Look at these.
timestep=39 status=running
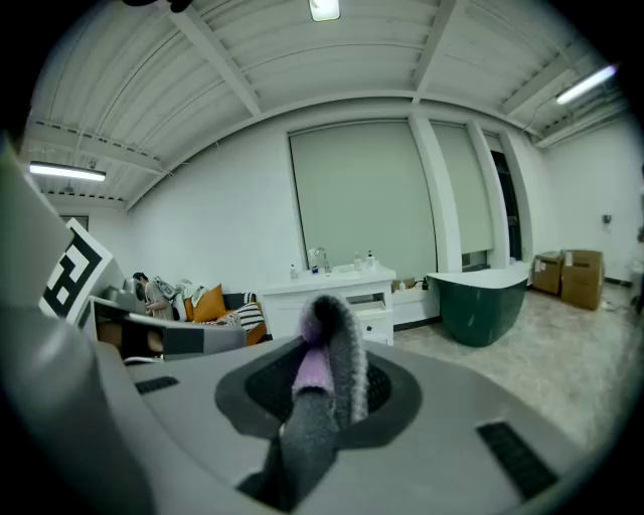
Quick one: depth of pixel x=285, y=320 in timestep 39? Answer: 1.13 m.
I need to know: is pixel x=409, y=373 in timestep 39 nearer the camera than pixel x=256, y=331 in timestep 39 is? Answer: Yes.
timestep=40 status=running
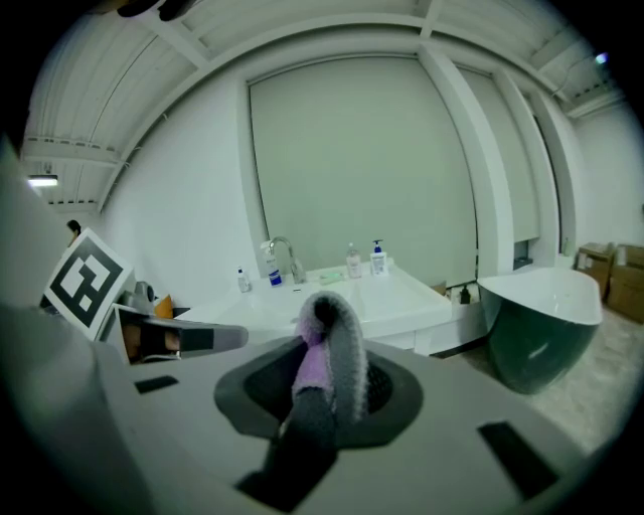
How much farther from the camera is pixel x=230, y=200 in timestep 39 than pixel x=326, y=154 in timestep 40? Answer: 0.69 m.
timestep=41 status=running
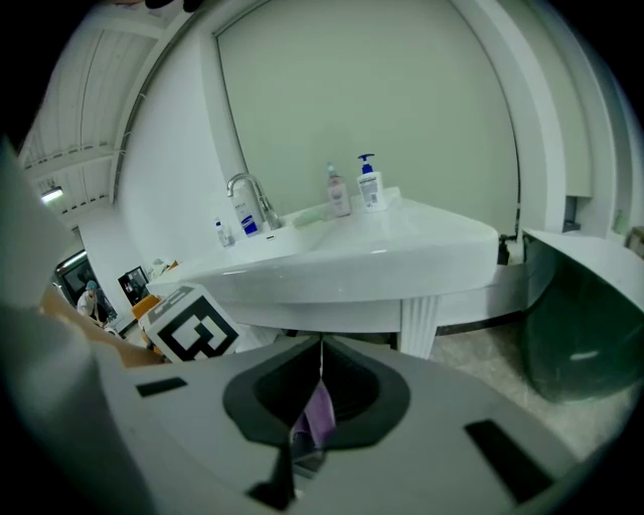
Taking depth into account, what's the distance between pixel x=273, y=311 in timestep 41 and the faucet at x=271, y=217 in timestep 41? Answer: 0.45 m.
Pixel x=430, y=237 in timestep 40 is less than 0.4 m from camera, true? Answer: No.
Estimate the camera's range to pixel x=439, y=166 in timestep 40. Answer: 0.82 m.
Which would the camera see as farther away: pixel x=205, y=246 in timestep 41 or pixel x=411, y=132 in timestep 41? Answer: Pixel x=205, y=246 in timestep 41.
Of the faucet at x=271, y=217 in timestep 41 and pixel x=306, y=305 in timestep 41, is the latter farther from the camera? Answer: No.
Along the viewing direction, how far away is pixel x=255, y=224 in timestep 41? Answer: 0.64 m.
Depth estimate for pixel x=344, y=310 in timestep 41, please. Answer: 0.19 m.
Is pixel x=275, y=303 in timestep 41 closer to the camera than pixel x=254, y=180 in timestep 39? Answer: Yes.
